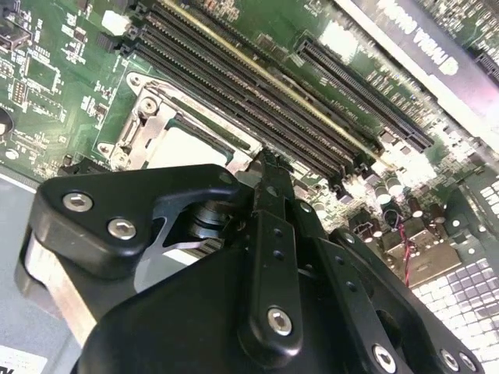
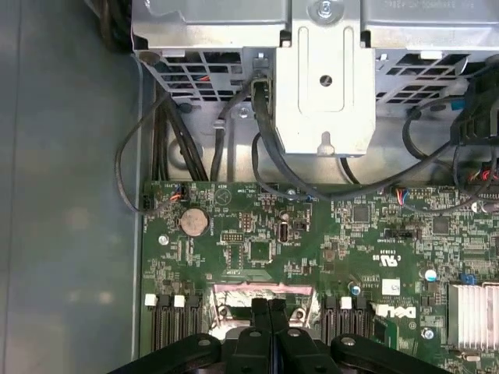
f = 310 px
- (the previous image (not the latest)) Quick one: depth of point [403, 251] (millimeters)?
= 210
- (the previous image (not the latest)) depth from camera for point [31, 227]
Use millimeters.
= 70
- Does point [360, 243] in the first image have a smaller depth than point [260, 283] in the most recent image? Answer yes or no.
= Yes
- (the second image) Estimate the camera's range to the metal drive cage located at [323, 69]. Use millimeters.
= 149
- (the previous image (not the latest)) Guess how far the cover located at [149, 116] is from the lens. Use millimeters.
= 173
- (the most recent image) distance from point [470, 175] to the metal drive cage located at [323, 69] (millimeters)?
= 154
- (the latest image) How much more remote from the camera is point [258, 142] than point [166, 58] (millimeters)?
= 79
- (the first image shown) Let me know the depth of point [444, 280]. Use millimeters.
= 187
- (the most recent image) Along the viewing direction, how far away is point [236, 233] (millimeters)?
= 229
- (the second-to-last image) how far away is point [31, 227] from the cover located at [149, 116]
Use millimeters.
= 114
